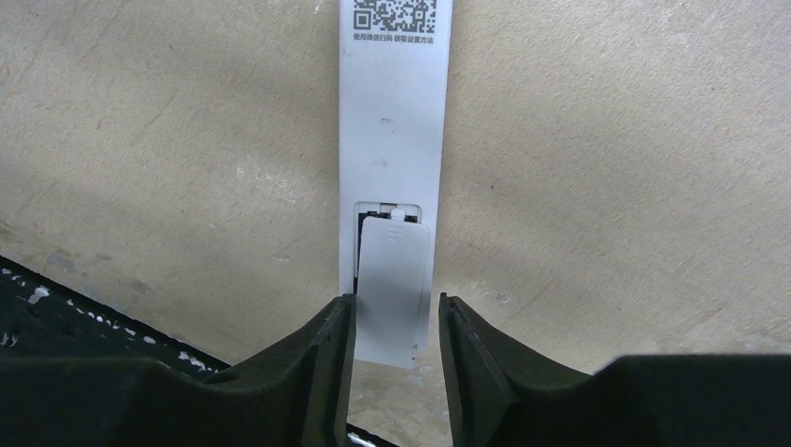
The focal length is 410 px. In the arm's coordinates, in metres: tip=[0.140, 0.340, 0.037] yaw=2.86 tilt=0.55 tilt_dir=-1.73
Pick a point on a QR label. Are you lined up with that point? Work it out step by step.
QR label: at (408, 22)
Going straight down, the gripper lands at: (398, 295)
Offset right in the image: about 0.004 m
Offset up in the image: about 0.093 m
Image right, in the arm's axes = (cos(yaw), sin(yaw)) = (cos(2.86), sin(2.86)) = (-0.961, 0.278)
Image up, in the arm's axes = (-sin(yaw), cos(yaw)) = (-0.278, -0.961)
Move = offset right * image right + offset up * image up = 0.004 * (-0.961, 0.278) + 0.093 * (-0.278, -0.961) = (-0.030, -0.088) m
Target = tip + move = (0.140, 0.340) + (-0.030, -0.088) = (0.110, 0.252) m
Length of the move = sqrt((-0.030)^2 + (-0.088)^2) = 0.093 m
Lined up (within 0.02 m)? 0.093 >= 0.02, so no
